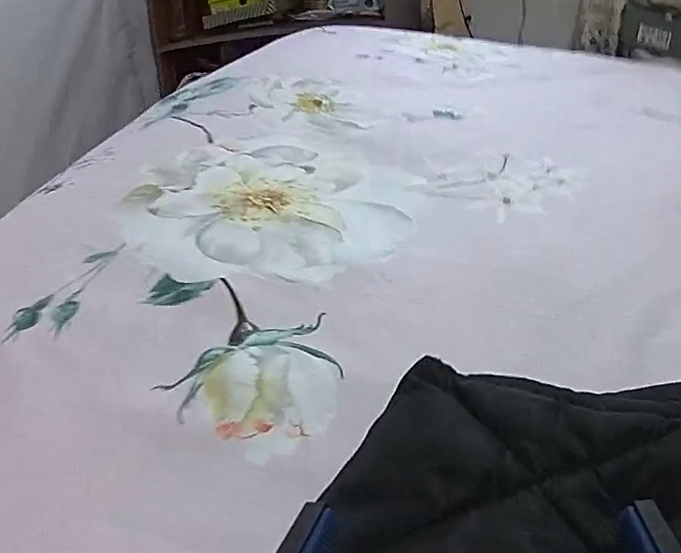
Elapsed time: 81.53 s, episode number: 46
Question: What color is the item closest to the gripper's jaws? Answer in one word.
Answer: Black

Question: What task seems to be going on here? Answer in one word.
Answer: Folding

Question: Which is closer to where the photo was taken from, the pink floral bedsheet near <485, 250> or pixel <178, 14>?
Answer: pink floral bedsheet near <485, 250>

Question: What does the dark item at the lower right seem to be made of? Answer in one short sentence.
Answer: It seems to be made of quilted fabric.

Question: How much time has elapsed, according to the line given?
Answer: 81.53 seconds

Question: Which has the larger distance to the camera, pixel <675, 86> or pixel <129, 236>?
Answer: pixel <675, 86>

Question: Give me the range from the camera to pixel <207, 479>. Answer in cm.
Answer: 20.3

